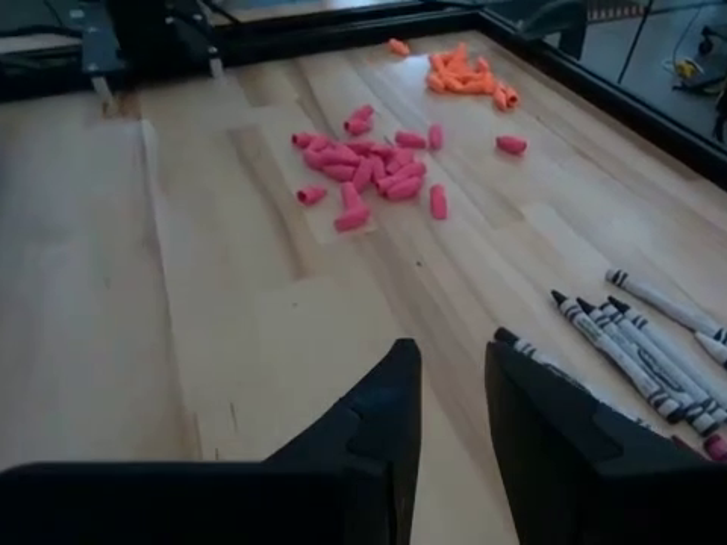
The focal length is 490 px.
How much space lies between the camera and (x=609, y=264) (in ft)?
0.95

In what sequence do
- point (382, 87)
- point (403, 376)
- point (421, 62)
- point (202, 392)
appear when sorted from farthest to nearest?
point (421, 62), point (382, 87), point (202, 392), point (403, 376)

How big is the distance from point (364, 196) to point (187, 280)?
13.1 cm

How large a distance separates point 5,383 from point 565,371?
0.28 meters

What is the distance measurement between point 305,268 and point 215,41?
335 millimetres

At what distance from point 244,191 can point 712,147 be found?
1.154 feet

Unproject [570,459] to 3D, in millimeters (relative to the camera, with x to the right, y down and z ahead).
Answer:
(27, 25, 63)

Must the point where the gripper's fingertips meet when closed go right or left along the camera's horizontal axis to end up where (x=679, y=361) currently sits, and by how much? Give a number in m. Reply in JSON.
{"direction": "right", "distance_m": 0.135}

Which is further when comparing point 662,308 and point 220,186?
point 220,186

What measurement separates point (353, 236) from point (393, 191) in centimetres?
4.7

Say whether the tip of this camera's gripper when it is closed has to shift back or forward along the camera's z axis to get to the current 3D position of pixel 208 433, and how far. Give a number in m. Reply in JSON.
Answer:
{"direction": "forward", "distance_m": 0.121}

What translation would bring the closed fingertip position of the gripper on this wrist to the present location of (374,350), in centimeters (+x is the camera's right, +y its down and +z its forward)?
(-1.5, 2.1, 14.8)

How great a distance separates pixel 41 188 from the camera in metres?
0.38

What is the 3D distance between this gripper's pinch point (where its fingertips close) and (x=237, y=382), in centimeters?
16.6

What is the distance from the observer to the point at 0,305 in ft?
0.97

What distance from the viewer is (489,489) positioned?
0.20 meters

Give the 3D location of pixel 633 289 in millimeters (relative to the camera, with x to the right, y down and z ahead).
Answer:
(155, 10, 269)

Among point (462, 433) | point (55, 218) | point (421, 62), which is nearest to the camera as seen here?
point (462, 433)

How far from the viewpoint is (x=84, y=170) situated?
1.299 feet

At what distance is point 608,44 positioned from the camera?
2632 mm

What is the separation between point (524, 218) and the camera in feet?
1.07

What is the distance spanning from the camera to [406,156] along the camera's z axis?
1.212 ft

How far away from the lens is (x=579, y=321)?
254mm

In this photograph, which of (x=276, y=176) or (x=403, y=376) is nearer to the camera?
(x=403, y=376)

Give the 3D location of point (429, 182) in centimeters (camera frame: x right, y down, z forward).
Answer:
(4.9, -6.6, 36.2)

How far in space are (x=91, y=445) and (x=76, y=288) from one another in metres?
0.11

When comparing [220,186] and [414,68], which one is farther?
[414,68]
